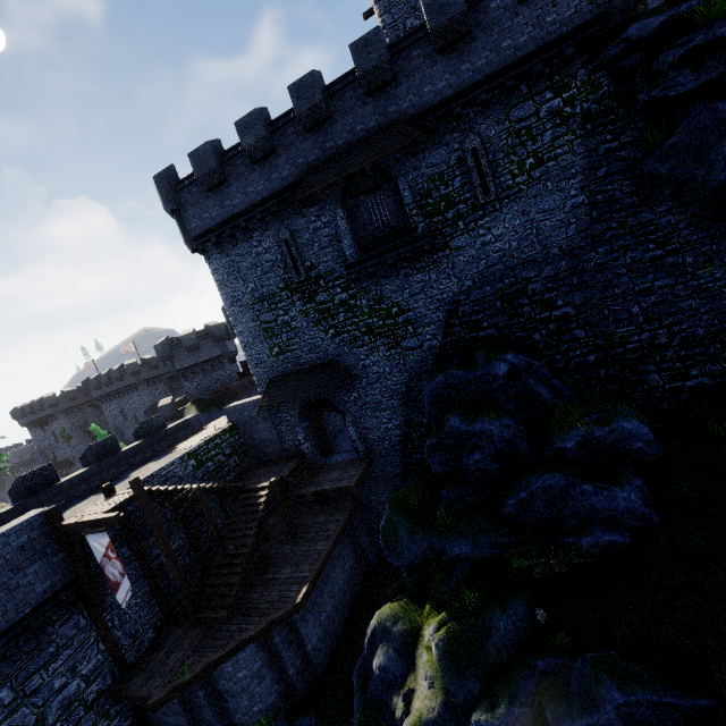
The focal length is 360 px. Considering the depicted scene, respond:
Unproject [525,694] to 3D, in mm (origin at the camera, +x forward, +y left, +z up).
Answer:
(10344, -4639, -9455)

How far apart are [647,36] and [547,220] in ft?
18.9

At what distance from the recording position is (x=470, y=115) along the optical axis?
14406 mm

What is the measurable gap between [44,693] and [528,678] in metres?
15.0

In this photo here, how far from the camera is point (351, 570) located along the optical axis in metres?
19.2

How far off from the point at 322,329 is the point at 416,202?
294 inches

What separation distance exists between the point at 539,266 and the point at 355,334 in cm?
866

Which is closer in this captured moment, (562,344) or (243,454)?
(562,344)

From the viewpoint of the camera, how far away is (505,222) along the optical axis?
14938 millimetres

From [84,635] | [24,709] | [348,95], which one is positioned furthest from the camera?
[348,95]

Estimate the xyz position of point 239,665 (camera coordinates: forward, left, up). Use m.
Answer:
(12.97, 4.40, -10.80)

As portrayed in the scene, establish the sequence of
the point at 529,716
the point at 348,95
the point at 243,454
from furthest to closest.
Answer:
the point at 243,454, the point at 348,95, the point at 529,716

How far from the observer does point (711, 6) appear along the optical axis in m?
10.6

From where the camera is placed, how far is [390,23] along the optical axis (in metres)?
19.2

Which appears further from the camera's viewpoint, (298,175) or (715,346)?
(298,175)

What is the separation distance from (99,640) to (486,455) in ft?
51.1

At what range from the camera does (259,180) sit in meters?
17.4

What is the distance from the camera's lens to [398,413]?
18.5m

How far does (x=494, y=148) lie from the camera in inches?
568

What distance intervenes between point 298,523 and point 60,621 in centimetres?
1012

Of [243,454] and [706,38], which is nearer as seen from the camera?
[706,38]

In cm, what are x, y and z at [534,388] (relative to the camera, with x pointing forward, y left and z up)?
(1417, -671, -100)

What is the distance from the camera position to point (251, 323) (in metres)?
20.0
